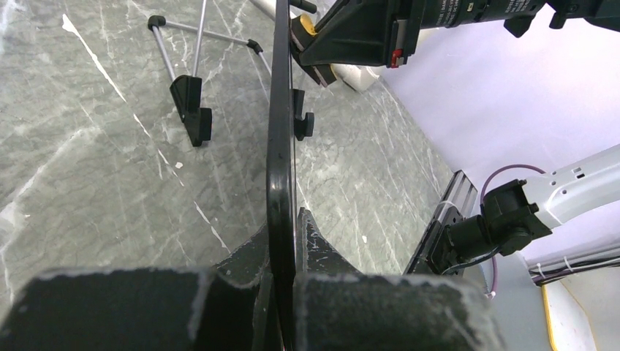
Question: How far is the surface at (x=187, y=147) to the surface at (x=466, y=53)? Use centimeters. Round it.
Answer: approx 64 cm

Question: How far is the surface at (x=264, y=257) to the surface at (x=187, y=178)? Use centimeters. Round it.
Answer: approx 23 cm

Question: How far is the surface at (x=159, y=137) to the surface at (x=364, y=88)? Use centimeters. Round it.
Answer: approx 42 cm

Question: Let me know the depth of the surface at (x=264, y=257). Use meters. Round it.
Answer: Looks like 0.09 m.

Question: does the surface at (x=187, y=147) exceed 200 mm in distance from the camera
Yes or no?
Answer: yes

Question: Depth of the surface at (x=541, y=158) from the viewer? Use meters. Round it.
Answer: It's 0.68 m away.

